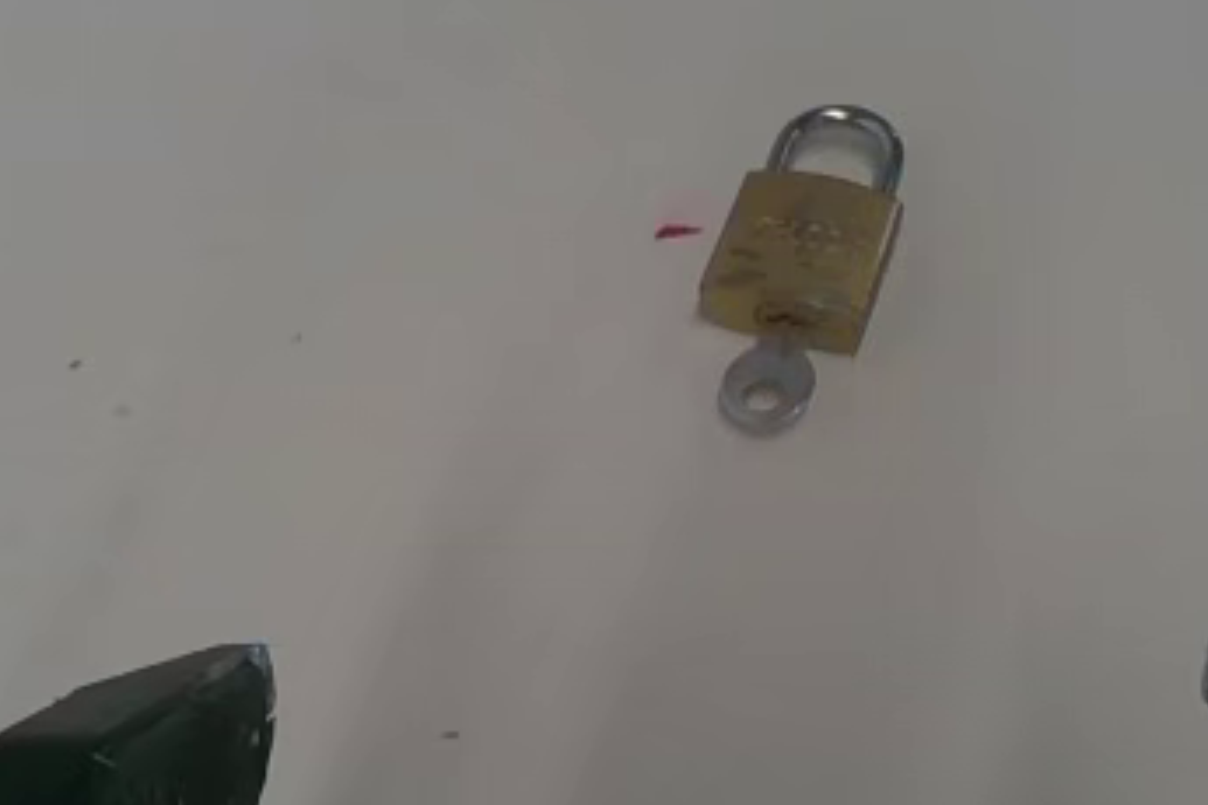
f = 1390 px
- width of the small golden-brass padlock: 2.2 cm.
